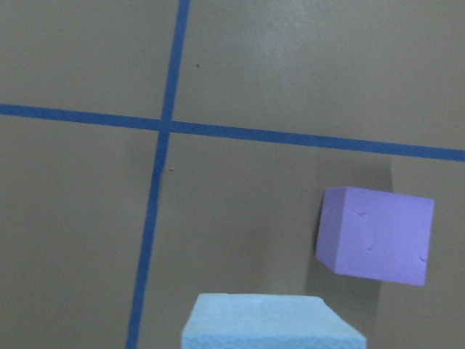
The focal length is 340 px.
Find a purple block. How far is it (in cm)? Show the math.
Pixel: (373, 234)
Edges: (320, 226), (428, 242)
Size in the image = √((428 - 320)² + (242 - 226)²) = 109 px
Physical size ≈ 7.5 cm
Distance from the camera = focal length × physical size / size in the image = 340 × 7.5 / 109 = 23.4 cm
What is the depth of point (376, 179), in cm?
28.1
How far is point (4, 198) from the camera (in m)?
0.285
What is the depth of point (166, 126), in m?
0.288
